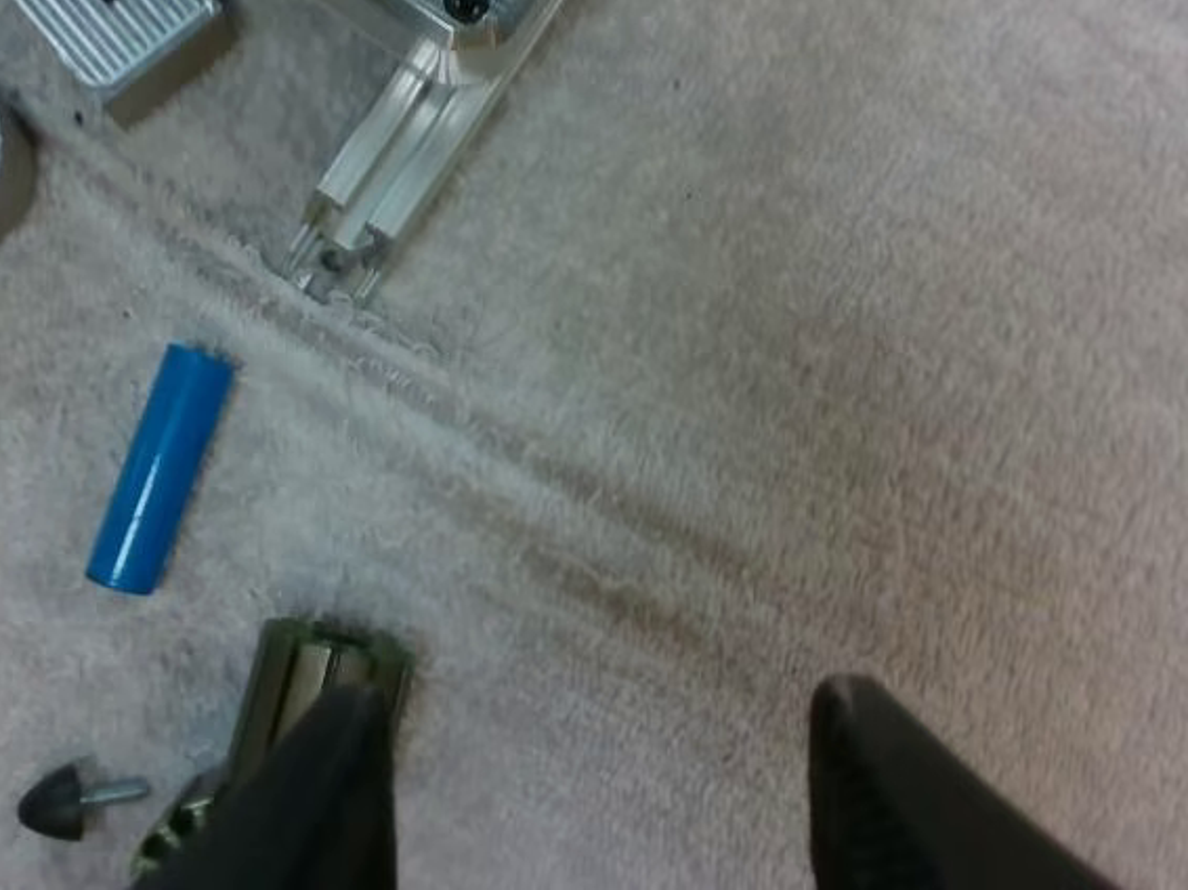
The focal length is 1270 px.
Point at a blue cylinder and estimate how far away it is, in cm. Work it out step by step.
Pixel: (192, 385)
Endpoints: (118, 588), (202, 353)
Apparent size = √((202 − 118)² + (588 − 353)²) = 250 px
Actual size ≈ 6.4 cm
Distance from the camera = focal length × actual size ÷ apparent size = 1270 × 6.4 ÷ 250 = 32.5 cm
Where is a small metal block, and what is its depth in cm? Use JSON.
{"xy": [122, 9], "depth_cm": 31.8}
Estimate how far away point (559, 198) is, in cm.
35.5
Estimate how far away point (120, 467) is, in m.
0.343
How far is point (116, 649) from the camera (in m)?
0.341
